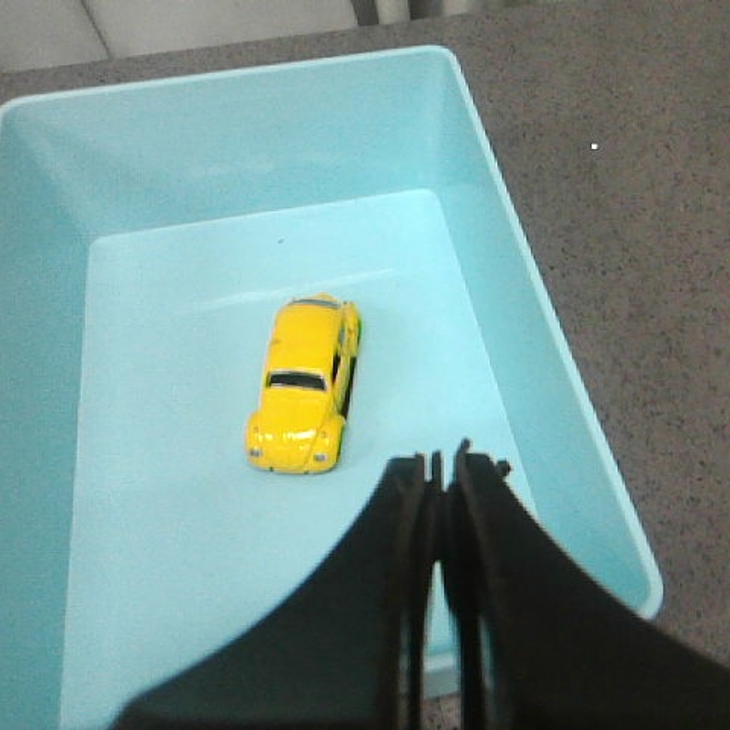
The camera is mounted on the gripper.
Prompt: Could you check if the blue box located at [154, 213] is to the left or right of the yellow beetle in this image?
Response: left

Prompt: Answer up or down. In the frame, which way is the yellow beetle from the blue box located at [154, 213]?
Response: down

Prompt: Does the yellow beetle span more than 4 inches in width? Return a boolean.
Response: False

